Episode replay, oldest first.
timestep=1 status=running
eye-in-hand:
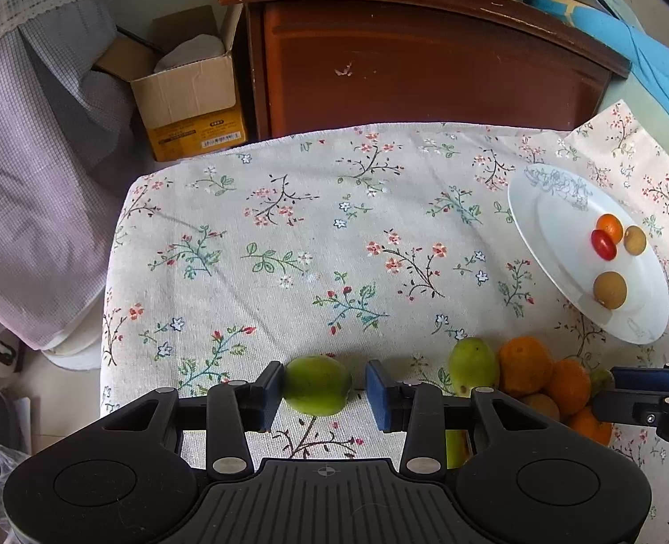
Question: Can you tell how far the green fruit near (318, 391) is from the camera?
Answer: 13.6 cm

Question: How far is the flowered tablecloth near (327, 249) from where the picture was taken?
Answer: 21.7 cm

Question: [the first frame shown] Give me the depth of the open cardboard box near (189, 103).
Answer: 32.9 cm

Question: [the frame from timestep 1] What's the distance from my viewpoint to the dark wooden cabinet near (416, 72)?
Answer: 25.4 cm

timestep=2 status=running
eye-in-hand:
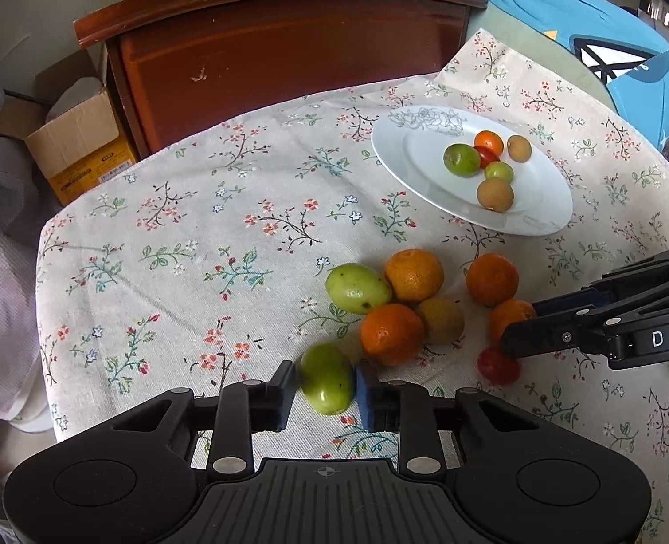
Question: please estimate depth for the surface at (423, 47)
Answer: 35.5 cm

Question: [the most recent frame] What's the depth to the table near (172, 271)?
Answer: 20.3 cm

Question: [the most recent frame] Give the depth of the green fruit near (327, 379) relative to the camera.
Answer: 14.0 cm

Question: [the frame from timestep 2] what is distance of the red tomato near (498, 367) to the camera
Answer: 15.7 cm

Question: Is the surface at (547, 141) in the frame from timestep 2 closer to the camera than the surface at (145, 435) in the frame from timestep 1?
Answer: No

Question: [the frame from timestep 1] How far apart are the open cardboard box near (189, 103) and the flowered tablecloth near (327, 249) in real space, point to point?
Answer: 27.3 cm

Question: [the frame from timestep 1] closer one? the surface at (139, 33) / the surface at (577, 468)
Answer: The surface at (577, 468)

